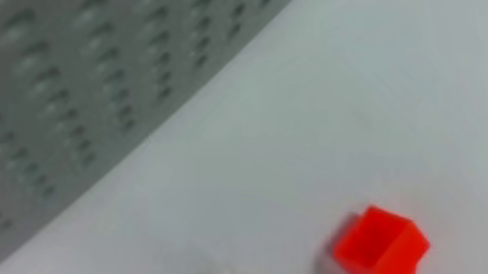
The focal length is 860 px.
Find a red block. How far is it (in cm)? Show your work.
Pixel: (383, 247)
Edges: (348, 230), (416, 266)
Apparent size = √((416 − 348)² + (266 − 230)²) = 77 px
Real size ≈ 1.8 cm
Distance from the camera = focal length × real size ÷ apparent size = 860 × 1.8 ÷ 77 = 20.1 cm
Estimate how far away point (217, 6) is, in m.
0.162
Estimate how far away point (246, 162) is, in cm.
21.4
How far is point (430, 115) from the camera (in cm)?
22.1
